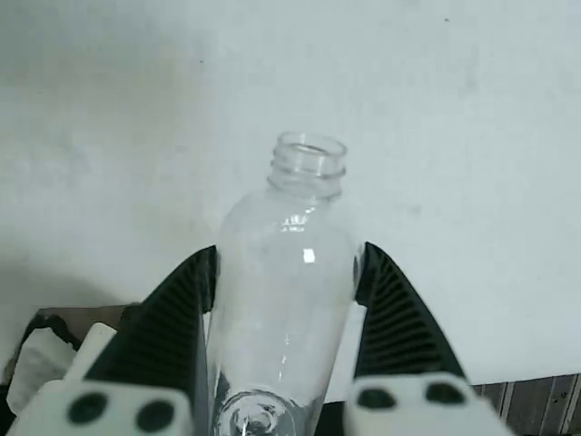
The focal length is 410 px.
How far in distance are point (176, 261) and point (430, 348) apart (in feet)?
0.56

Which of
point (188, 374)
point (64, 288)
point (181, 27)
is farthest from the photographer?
point (64, 288)

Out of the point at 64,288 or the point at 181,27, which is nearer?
the point at 181,27

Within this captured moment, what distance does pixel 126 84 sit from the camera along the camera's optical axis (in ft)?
0.65

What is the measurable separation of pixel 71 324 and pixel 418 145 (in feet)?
0.73

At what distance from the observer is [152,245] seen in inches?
8.99

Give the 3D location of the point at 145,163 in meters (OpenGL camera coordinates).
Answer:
(-0.079, 0.028, -0.211)

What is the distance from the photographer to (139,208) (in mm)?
220

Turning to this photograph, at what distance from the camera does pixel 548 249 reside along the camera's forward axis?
0.25 metres

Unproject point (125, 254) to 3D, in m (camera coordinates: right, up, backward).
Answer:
(-0.097, -0.020, -0.230)

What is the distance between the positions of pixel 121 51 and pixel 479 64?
0.17 metres

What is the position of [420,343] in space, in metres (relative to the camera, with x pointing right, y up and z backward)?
(0.028, -0.028, -0.093)

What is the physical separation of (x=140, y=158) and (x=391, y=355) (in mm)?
167

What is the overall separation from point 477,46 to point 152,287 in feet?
0.70

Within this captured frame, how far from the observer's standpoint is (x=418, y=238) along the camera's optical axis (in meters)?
0.24

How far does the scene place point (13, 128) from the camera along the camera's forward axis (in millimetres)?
204

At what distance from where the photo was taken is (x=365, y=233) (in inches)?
9.23

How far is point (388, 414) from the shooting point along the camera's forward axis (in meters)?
0.07

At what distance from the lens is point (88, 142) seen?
207mm

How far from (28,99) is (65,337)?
131 mm

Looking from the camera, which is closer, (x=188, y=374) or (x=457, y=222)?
(x=188, y=374)

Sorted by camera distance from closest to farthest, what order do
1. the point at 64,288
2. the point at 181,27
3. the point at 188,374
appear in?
1. the point at 188,374
2. the point at 181,27
3. the point at 64,288

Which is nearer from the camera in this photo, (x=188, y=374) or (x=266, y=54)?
(x=188, y=374)
